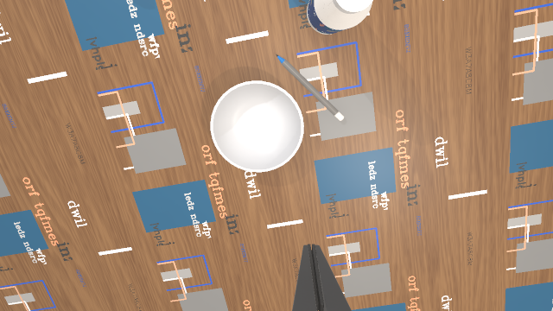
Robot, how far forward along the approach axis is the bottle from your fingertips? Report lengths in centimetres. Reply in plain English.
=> 15cm from the fingertips.
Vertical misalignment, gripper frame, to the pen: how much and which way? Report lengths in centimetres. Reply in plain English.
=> Move 4cm up.
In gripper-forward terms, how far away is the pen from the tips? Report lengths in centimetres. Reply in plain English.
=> 25cm from the fingertips.
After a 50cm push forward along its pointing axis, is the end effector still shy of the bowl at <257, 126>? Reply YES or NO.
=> NO
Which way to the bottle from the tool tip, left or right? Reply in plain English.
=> Hmm, right.
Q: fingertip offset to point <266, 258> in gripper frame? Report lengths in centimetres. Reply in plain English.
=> 4cm to the left, 19cm down and 25cm forward to reach point <266, 258>.
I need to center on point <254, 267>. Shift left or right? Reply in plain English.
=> Left!
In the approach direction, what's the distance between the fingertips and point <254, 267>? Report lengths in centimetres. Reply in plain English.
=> 25cm in the pointing direction.
